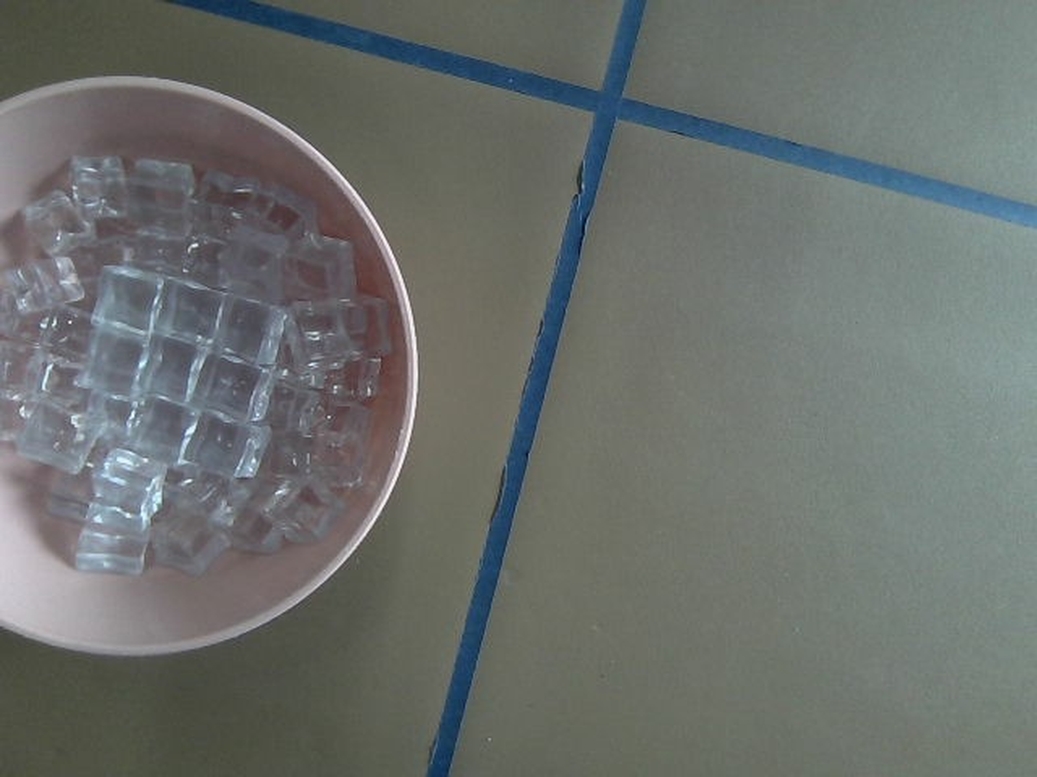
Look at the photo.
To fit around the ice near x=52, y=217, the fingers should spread 21mm.
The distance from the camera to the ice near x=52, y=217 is 301mm.
